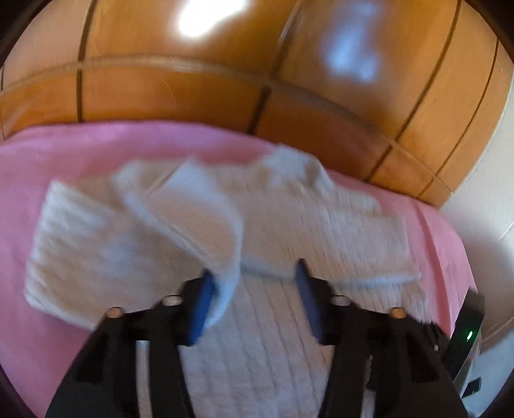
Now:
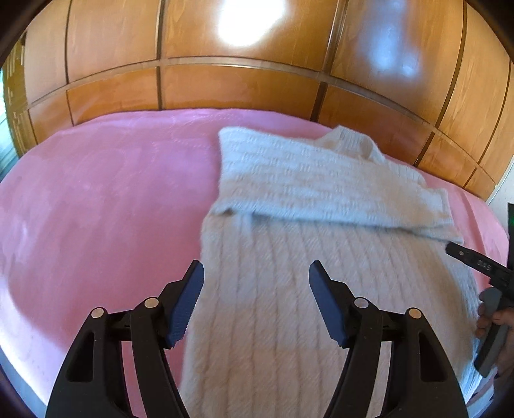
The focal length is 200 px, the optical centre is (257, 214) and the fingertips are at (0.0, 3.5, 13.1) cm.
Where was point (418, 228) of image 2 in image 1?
[373, 276]
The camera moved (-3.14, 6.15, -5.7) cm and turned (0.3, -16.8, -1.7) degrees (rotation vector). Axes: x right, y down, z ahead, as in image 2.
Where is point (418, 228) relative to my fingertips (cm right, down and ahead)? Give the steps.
Match in image 1: (373, 276)
Lens distortion: too large to triangulate
Depth ~ 22.1 cm
Right of the camera ~ 23.6 cm
Down from the camera ~ 2.2 cm
From the fingertips = (right, down, depth) - fingertips = (23.6, 2.2, 22.1) - (0.0, 3.5, 13.1) = (23.6, -1.3, 9.0) cm
Between the fingers? no
